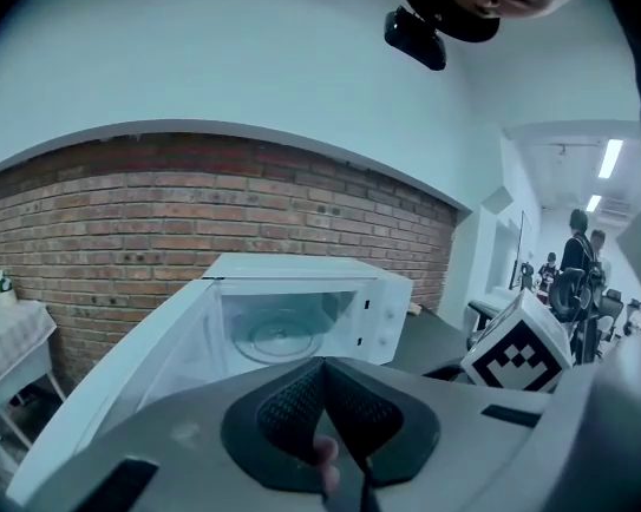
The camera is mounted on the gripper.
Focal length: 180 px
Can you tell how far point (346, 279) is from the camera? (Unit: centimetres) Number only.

35.4

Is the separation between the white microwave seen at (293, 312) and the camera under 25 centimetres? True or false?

False.

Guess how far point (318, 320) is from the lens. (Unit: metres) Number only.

0.539

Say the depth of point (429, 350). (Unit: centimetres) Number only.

49.2

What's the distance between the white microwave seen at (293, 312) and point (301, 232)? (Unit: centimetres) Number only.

32.4

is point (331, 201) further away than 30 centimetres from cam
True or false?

True.

